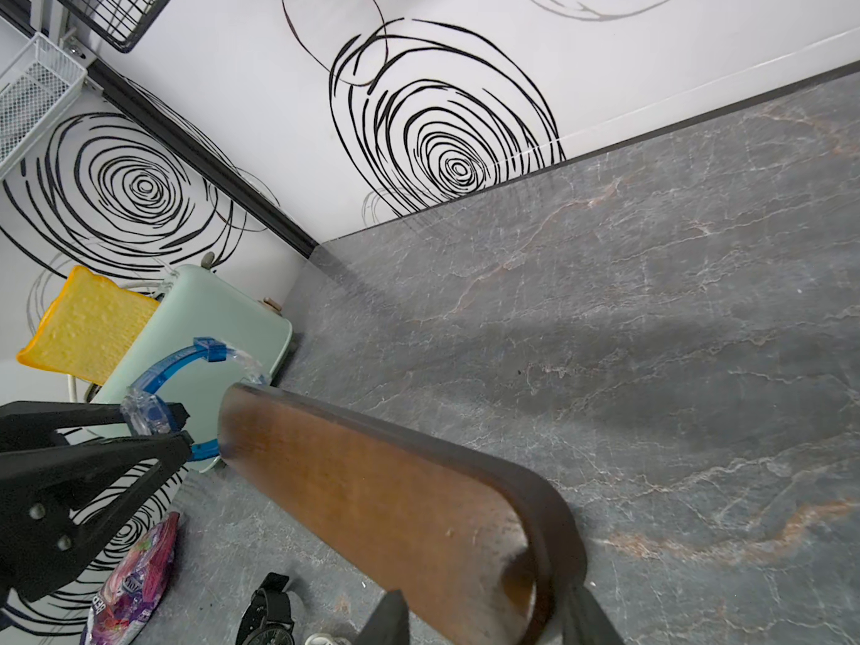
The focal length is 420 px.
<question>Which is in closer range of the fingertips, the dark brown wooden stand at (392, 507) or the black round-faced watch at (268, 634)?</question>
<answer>Go with the dark brown wooden stand.</answer>
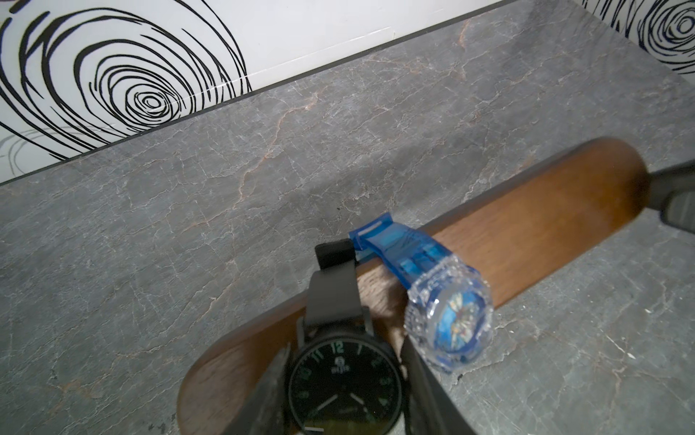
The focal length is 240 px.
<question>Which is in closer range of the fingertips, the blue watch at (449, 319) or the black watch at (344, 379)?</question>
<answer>Go with the black watch.</answer>
